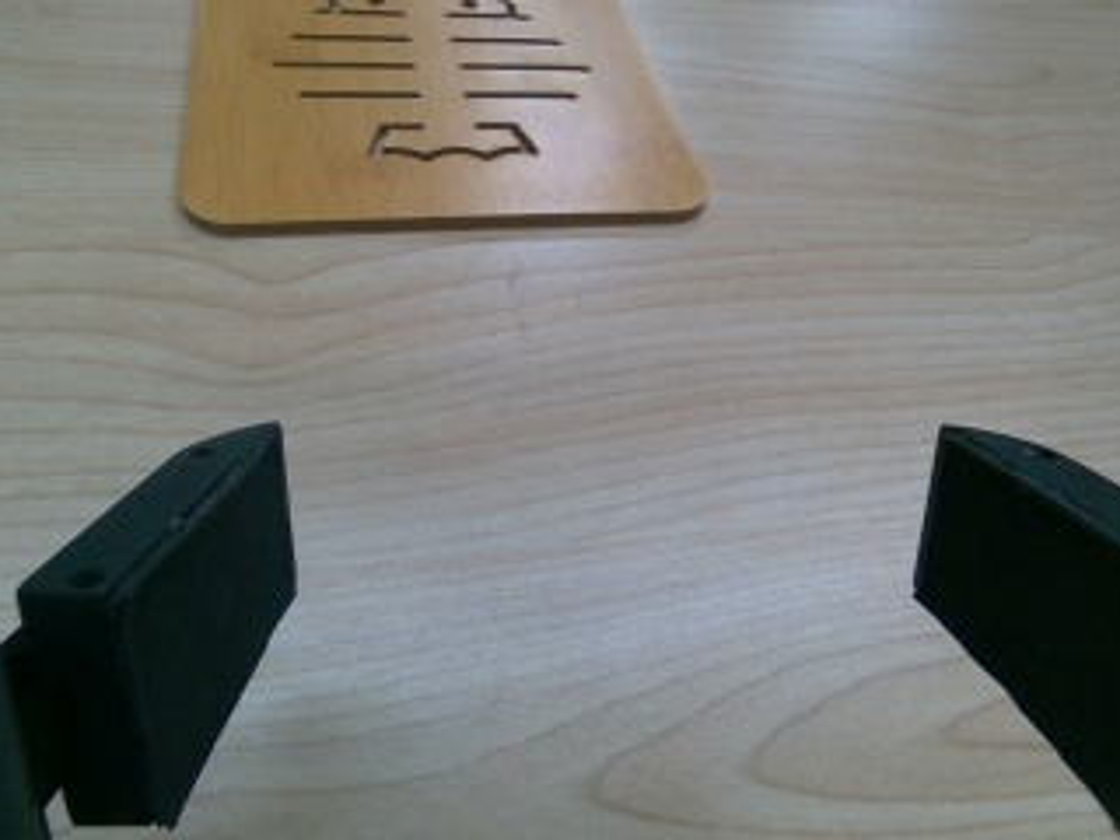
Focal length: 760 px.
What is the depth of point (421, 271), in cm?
18.6
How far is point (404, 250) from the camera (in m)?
0.189
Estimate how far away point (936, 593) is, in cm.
9.3
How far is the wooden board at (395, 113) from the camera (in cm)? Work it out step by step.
Real span ≈ 13.8 cm
Endpoints: (190, 113), (670, 113)
Span in pixels = 670 − 190 = 480 px
Depth = focal length × real span ÷ span in pixels = 760 × 13.8 ÷ 480 = 21.9 cm
